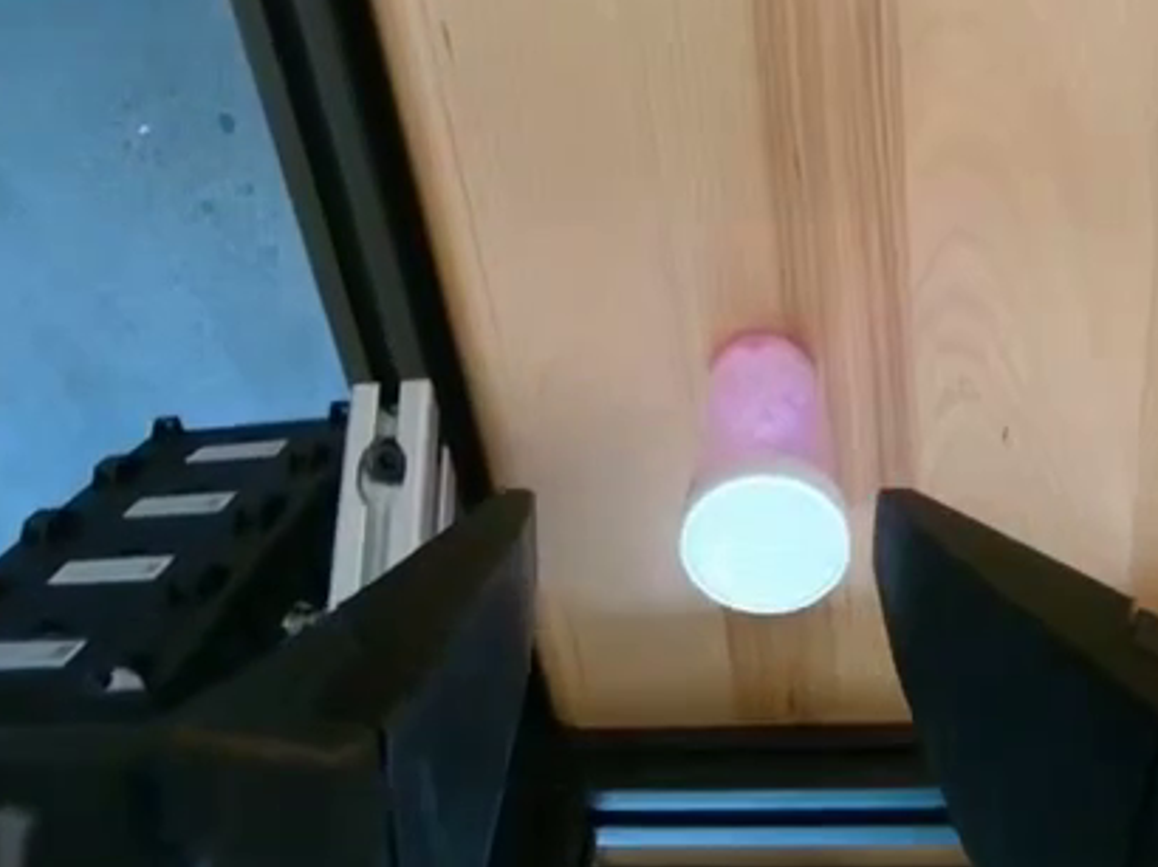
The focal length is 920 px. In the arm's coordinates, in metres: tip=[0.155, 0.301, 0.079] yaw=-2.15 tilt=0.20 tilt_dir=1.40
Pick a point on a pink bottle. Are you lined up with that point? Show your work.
Pink bottle: pixel (766, 473)
Spot straight below the gripper: (769, 265)
Offset right in the image ≈ 0.004 m
Offset up in the image ≈ -0.013 m
Image right, in the arm's axes = (cos(yaw), sin(yaw)) = (cos(-2.15), sin(-2.15)) = (-0.547, -0.837)
Image up, in the arm's axes = (-sin(yaw), cos(yaw)) = (0.837, -0.547)
Move = offset right × image right + offset up × image up = 0.004 × (-0.547, -0.837) + (-0.013) × (0.837, -0.547) = (-0.013, 0.004) m
Goal = tip + move = (0.155, 0.301) + (-0.013, 0.004) = (0.142, 0.305) m
Distance to move = √((-0.013)² + 0.004²) = 0.014 m
Lined up (within 0.02 m)? 0.014 < 0.02, so yes
